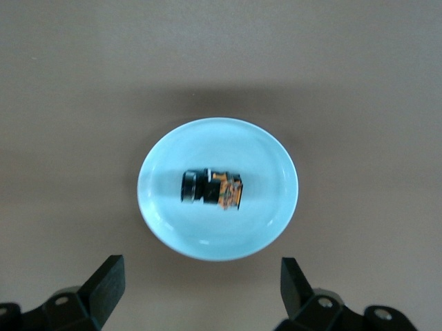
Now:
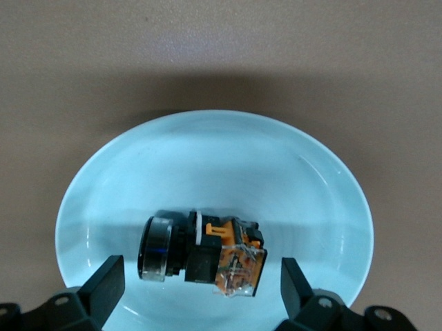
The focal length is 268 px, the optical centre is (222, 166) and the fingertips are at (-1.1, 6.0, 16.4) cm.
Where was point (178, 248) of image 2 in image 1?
[200, 184]
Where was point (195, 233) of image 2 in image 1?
[207, 177]
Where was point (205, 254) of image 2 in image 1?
[212, 186]
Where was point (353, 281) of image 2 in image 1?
[291, 203]
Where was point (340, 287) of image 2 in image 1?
[286, 208]
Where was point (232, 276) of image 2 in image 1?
[226, 198]
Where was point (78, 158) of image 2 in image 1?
[146, 144]
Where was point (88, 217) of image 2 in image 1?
[152, 174]
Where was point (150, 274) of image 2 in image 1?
[186, 198]
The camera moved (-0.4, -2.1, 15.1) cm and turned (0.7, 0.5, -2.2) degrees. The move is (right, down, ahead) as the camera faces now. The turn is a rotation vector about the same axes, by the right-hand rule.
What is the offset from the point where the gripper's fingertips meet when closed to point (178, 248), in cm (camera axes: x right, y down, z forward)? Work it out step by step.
Match in image 1: (200, 184)
Lens distortion: small
Corrected for the turn = (200, 184) rotated by (-0.7, -0.5, 2.2) degrees = (197, 186)
Shift in y = 186 − 248 = -62 px
Pixels from centre = 186 − 166 = 20 px
Depth = (focal length × move down − pixels from centre × move ahead) ÷ shift = (268 × (-2.1) − 20 × 15.1) ÷ (-62) = (-562.8 − 302) ÷ (-62) = -864.8 ÷ (-62) = 13.9 cm
Right of the camera = (x − centre x) × depth ÷ focal length = (178 − 222) × 13.9 ÷ 268 = -2.3 cm
Down from the camera = (y − centre y) × depth ÷ focal length = (248 − 166) × 13.9 ÷ 268 = 4.3 cm
From the fingertips = (right, down, depth) − fingertips = (-2.3, 4.3, 13.9) − (-1.1, 6.0, 16.4) = (-1.2, -1.7, -2.5) cm
Between the fingers? no
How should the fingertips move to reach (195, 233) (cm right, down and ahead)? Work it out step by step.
Match in image 1: (207, 177)
Lens distortion: small
Corrected for the turn = (207, 177) rotated by (-0.7, -0.5, 2.2) degrees = (204, 180)
Shift in y = 180 − 233 = -53 px
Pixels from centre = 180 − 166 = 14 px
Depth = (focal length × move down − pixels from centre × move ahead) ÷ shift = (268 × (-2.1) − 14 × 15.1) ÷ (-53) = (-562.8 − 211.4) ÷ (-53) = -774.2 ÷ (-53) = 14.6 cm
Right of the camera = (x − centre x) × depth ÷ focal length = (195 − 222) × 14.6 ÷ 268 = -1.5 cm
Down from the camera = (y − centre y) × depth ÷ focal length = (233 − 166) × 14.6 ÷ 268 = 3.6 cm
From the fingertips = (right, down, depth) − fingertips = (-1.5, 3.6, 14.6) − (-1.1, 6.0, 16.4) = (-0.4, -2.4, -1.8) cm
Between the fingers? no
